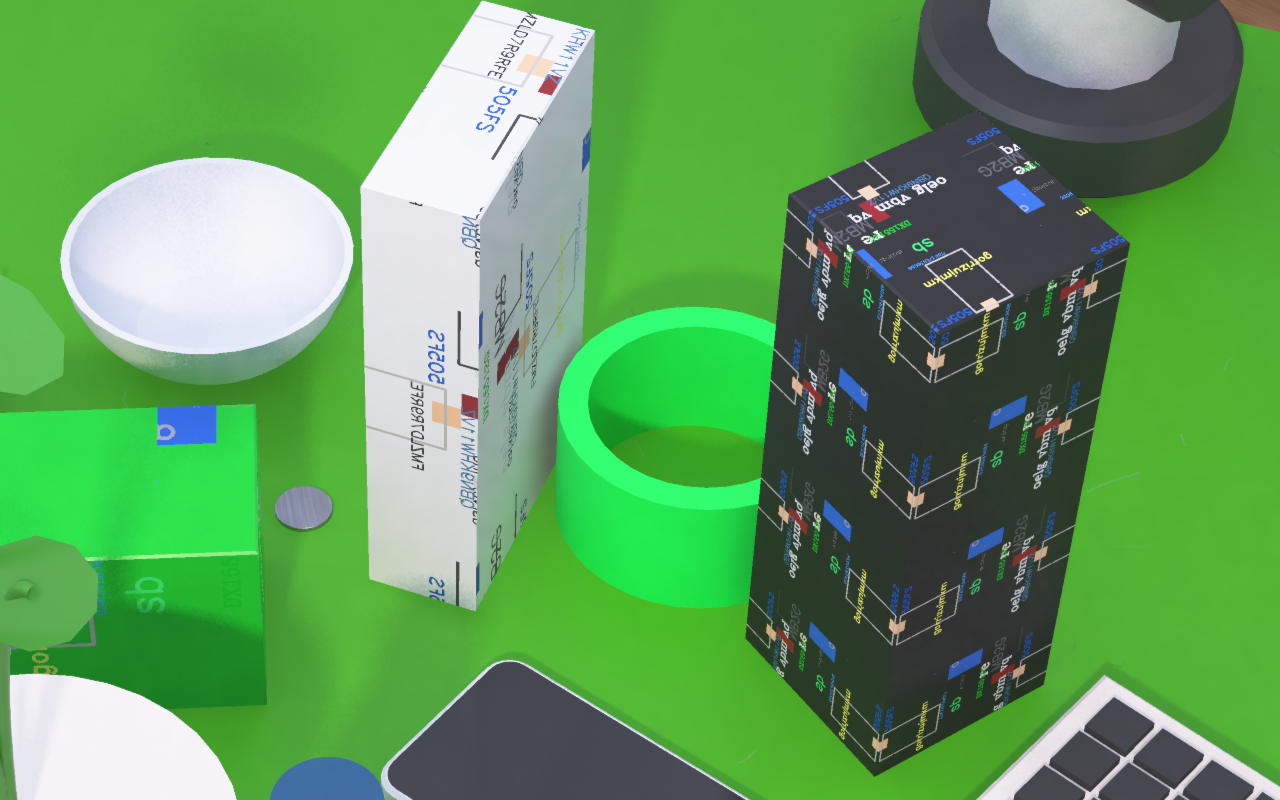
Guess how far the box at column 474, row 299 is from the lens. (in centimeters) A rough figure will do. 101
Pick the nearer of the bowl at column 207, row 268 and the spot at column 500, row 153. spot at column 500, row 153
Find the real distance, not the image one, between the box at column 474, row 299 and the coin at column 303, row 509. (in centimeters) A rough figure will do. 16
Quick one: the coin at column 303, row 509 or the spot at column 714, row 12, which is farther out from the camera? spot at column 714, row 12
